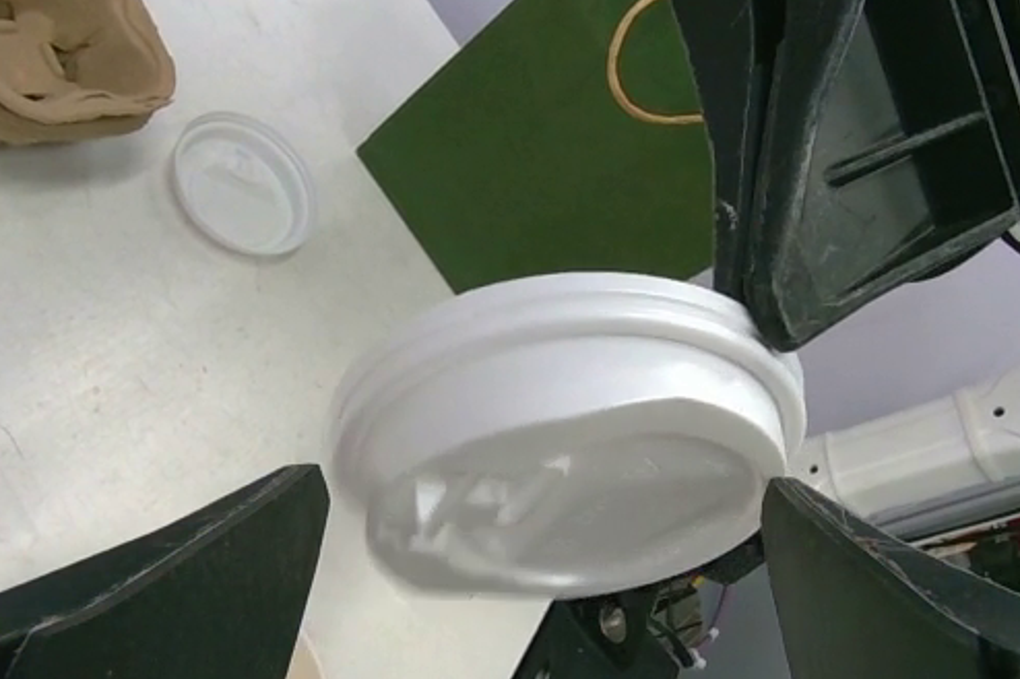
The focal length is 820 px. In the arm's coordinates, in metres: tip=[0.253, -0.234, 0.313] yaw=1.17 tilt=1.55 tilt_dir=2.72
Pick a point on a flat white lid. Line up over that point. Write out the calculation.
Flat white lid: at (572, 407)
Spot straight below the gripper: (540, 488)
Offset right in the image ≈ -0.019 m (measured in the arm's xy plane; from this camera angle, the point appears right of the landing spot)
Offset up in the image ≈ -0.006 m (measured in the arm's xy plane; from this camera angle, the point appears above the landing spot)
Image right, in the arm's axes = (cos(yaw), sin(yaw)) = (cos(1.17), sin(1.17)) = (0.390, 0.921)
Image up, in the arm's axes = (-sin(yaw), cos(yaw)) = (-0.921, 0.390)
Move = offset right · image right + offset up · image up = -0.019 · (0.390, 0.921) + (-0.006) · (-0.921, 0.390) = (-0.002, -0.020) m
Goal = tip + move = (0.253, -0.234) + (-0.002, -0.020) = (0.251, -0.254) m
Length of the move = √((-0.002)² + (-0.020)²) = 0.02010 m
Lined up already (within 0.02 m)? 0.02010 ≥ 0.02, so no
